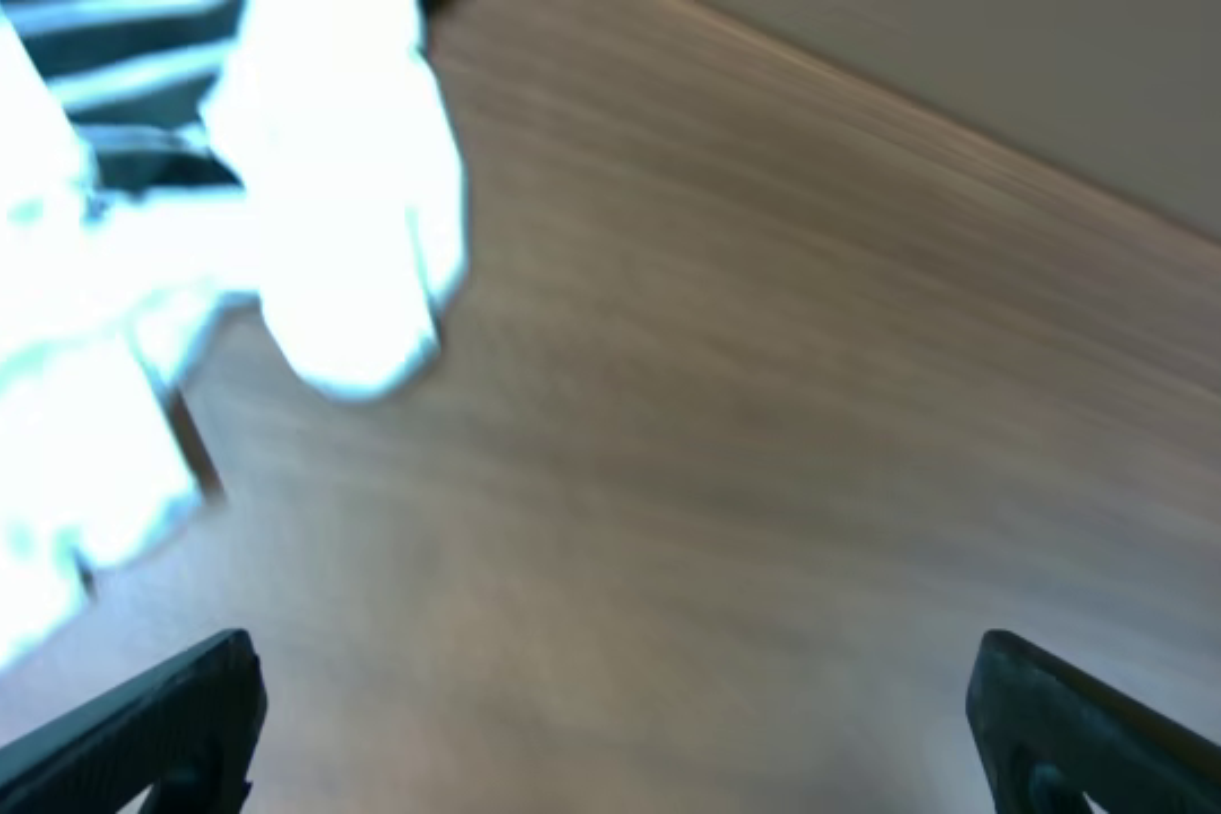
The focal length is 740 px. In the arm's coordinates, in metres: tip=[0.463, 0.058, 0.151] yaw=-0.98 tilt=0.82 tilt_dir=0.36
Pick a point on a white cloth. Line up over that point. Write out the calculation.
White cloth: pixel (62, 304)
Spot straight below the gripper: (500, 662)
Offset right in the picture ≈ -0.141 m
Offset up in the picture ≈ 0.101 m
Picture right, in the arm's axes = (cos(yaw), sin(yaw)) = (cos(-0.98), sin(-0.98)) = (0.557, -0.830)
Picture up, in the arm's axes = (-sin(yaw), cos(yaw)) = (0.830, 0.557)
Move = offset right × picture right + offset up × picture up = -0.141 × (0.557, -0.830) + 0.101 × (0.830, 0.557) = (0.005, 0.173) m
Target = tip + move = (0.463, 0.058) + (0.005, 0.173) = (0.468, 0.231) m
Length of the move = √(0.005² + 0.173²) = 0.173 m
Lined up to begin with (within 0.02 m)? 0.173 ≥ 0.02, so no
